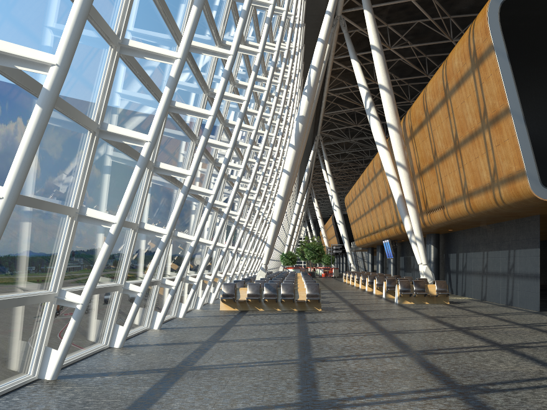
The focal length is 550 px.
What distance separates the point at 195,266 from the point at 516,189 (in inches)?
364

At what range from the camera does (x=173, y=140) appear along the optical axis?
11024 millimetres

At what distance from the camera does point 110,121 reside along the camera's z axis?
7.72 m

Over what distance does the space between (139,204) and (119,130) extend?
9.09 ft

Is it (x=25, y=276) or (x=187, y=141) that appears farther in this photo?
(x=187, y=141)

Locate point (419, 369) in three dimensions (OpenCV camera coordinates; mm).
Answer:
(2073, 2328, 7563)

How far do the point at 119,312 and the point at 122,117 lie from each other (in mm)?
3819

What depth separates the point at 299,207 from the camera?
187 ft

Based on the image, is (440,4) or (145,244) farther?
(440,4)

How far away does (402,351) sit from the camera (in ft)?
29.9

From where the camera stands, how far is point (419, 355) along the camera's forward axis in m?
8.81

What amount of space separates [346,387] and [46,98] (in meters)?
4.52

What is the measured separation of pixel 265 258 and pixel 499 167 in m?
12.4

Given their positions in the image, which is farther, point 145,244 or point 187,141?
point 187,141

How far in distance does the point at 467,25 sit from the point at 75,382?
38990 millimetres

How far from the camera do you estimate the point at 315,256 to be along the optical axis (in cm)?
5702

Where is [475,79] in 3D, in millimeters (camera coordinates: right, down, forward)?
(5566, -3424, 15643)

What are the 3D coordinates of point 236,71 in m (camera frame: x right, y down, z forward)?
(-1.02, -3.66, 15.59)

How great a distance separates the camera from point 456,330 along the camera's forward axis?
1206cm

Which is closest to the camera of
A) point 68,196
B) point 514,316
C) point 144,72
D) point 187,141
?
point 68,196

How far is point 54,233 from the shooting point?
264 inches

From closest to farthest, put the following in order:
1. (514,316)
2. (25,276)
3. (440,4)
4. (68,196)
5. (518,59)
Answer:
(25,276)
(68,196)
(514,316)
(518,59)
(440,4)

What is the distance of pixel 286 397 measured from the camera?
5969 millimetres
